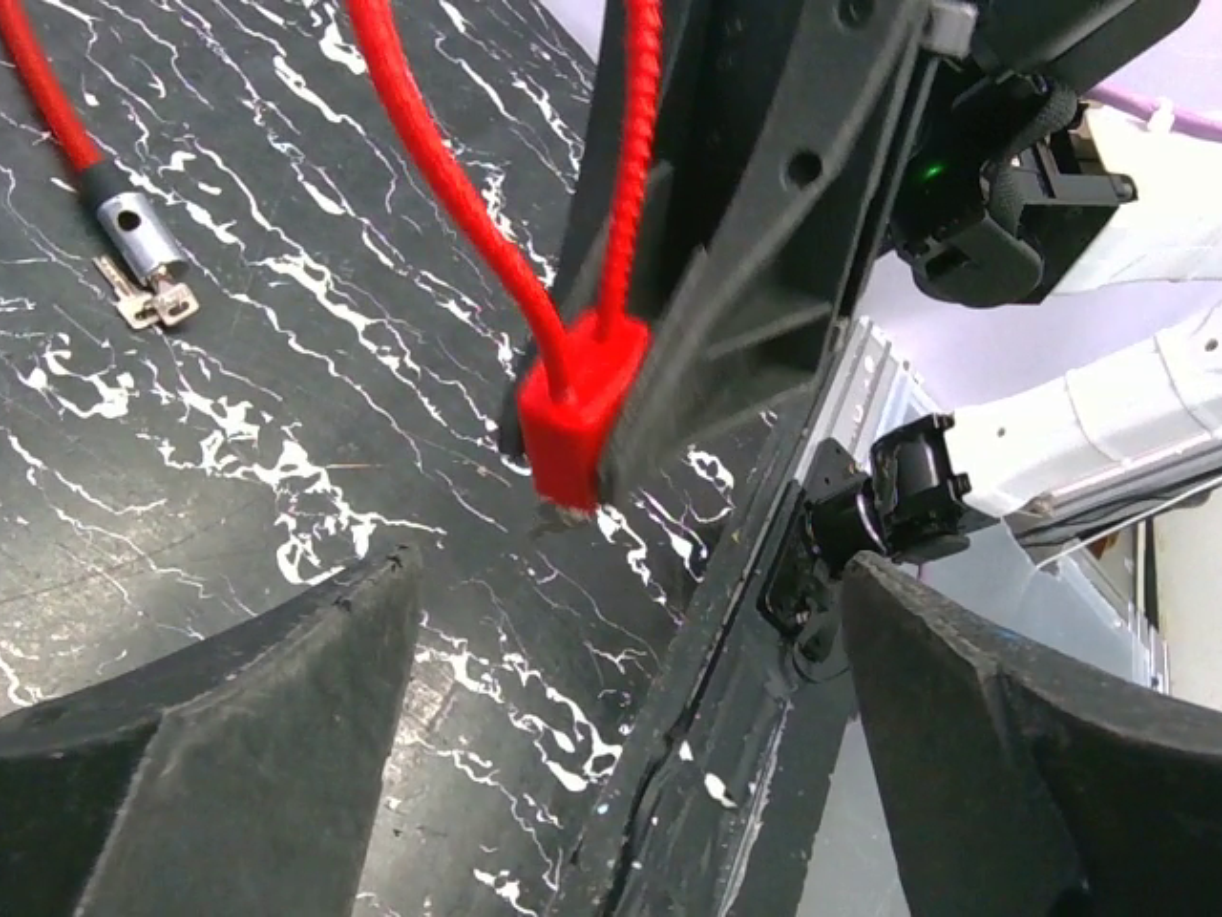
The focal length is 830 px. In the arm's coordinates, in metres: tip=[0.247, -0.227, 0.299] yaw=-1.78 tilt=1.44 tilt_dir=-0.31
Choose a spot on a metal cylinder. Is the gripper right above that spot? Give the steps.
Metal cylinder: at (146, 243)
Where the gripper would land: (216, 779)
Offset right in the image ≈ -0.094 m
Offset up in the image ≈ 0.231 m
Image right, in the arm's axes = (cos(yaw), sin(yaw)) = (cos(-1.78), sin(-1.78)) = (-0.208, -0.978)
Image up, in the arm's axes = (-sin(yaw), cos(yaw)) = (0.978, -0.208)
Move = offset right * image right + offset up * image up = -0.094 * (-0.208, -0.978) + 0.231 * (0.978, -0.208) = (0.245, 0.044) m
Goal = tip + move = (0.247, -0.227) + (0.245, 0.044) = (0.492, -0.183) m
Distance to move = sqrt(0.245^2 + 0.044^2) = 0.249 m
Lined up (within 0.02 m)? 0.249 >= 0.02, so no
